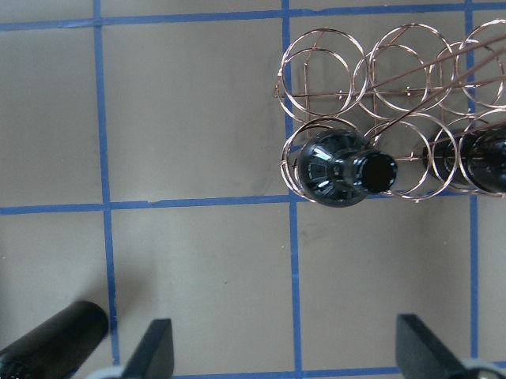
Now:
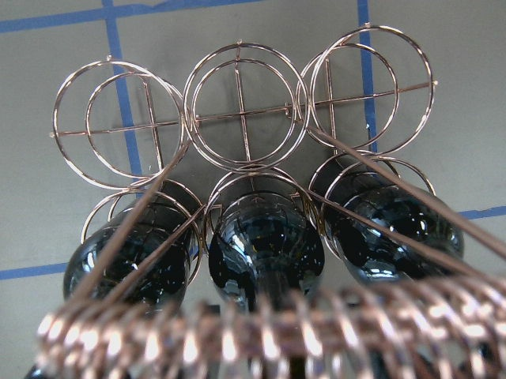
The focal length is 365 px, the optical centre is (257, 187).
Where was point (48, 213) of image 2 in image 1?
[218, 157]
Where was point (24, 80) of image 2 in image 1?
[217, 55]
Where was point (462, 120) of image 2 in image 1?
out of view
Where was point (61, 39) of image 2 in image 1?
[248, 29]
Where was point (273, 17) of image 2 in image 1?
[403, 24]
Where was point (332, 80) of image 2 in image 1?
[443, 72]
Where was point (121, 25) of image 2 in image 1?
[292, 22]
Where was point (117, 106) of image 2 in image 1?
[282, 79]
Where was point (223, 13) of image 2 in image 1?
[367, 19]
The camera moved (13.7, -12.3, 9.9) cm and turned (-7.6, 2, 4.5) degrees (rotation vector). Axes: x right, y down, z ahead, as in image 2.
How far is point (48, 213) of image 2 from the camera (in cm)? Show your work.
Match in image 1: (218, 157)
Lens distortion: small
With the camera's turn undone = (218, 157) rotated by (7.6, -2, -4.5) degrees = (200, 111)
Disparity in x = 200 - 48 = 152 px
Pixels from centre = 200 - 257 = -57 px
Depth = (focal length * move right - pixels from centre * move ahead) / disparity = (365 * 13.7 - (-57) * 9.9) / 152 = (5000.5 - (-564.3)) / 152 = 5564.8 / 152 = 36.6 cm
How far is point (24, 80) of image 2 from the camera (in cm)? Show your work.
Match in image 1: (217, 55)
Lens distortion: small
With the camera's turn undone = (217, 55) rotated by (7.6, -2, -4.5) degrees = (188, 1)
Disparity in x = 188 - 24 = 164 px
Pixels from centre = 188 - 257 = -69 px
Depth = (focal length * move right - pixels from centre * move ahead) / disparity = (365 * 13.7 - (-69) * 9.9) / 164 = (5000.5 - (-683.1)) / 164 = 5683.6 / 164 = 34.7 cm
